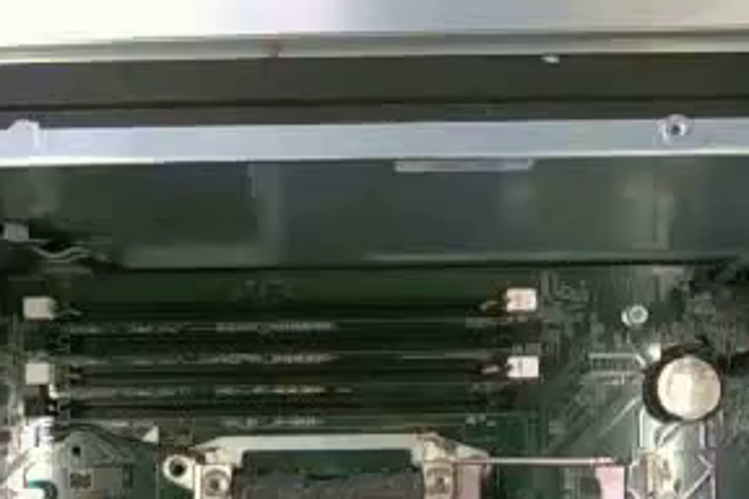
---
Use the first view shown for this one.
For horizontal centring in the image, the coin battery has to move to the left.
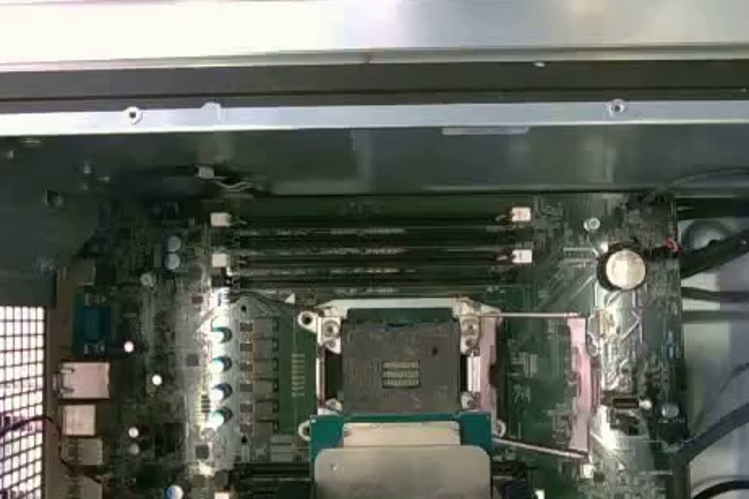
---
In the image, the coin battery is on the right.
